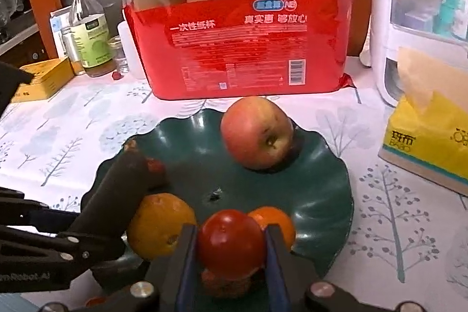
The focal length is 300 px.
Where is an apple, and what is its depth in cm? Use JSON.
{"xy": [257, 132], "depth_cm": 26.1}
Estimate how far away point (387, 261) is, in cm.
20.7
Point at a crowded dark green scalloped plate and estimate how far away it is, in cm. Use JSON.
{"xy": [309, 187], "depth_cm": 26.7}
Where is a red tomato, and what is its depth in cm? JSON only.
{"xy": [230, 245], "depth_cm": 10.9}
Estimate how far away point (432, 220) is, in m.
0.226
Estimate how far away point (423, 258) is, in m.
0.201
